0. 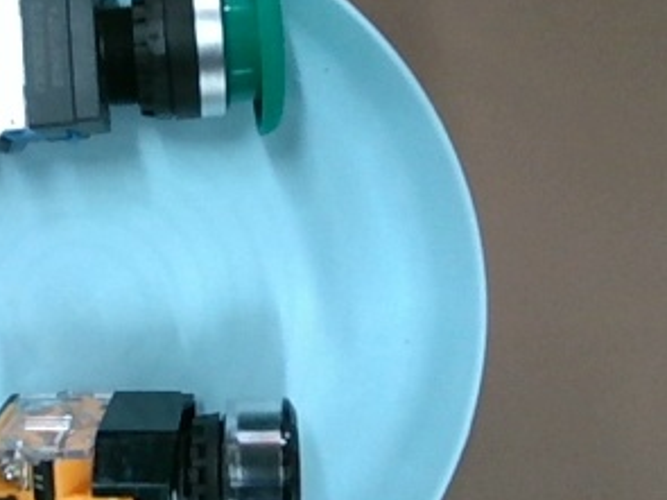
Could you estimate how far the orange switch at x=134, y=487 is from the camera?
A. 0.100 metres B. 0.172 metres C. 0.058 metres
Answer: B
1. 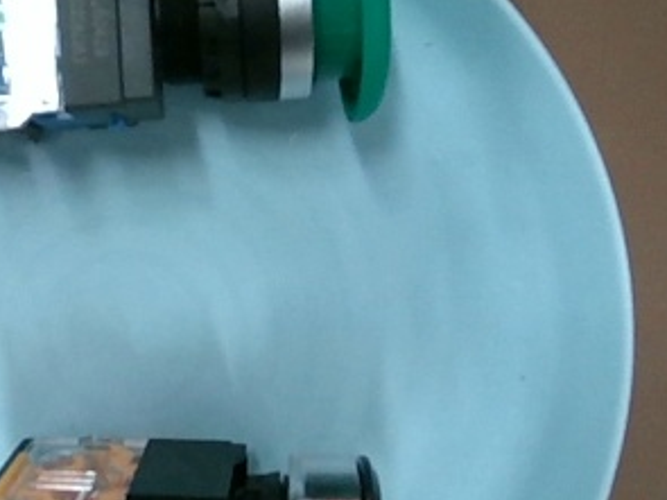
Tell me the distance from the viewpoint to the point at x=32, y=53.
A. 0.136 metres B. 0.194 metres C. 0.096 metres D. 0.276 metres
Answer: A
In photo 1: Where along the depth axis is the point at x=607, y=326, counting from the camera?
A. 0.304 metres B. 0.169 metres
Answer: B
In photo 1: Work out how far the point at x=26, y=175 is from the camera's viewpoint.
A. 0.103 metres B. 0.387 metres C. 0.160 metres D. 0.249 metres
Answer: C
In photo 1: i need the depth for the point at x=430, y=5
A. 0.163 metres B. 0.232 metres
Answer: A
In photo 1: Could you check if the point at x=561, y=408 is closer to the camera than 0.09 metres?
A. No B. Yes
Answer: A
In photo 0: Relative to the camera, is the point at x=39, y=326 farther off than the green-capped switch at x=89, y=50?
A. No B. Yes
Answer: B
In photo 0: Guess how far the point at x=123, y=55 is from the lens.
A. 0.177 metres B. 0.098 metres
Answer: A
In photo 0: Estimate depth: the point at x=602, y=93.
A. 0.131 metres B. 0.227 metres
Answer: B
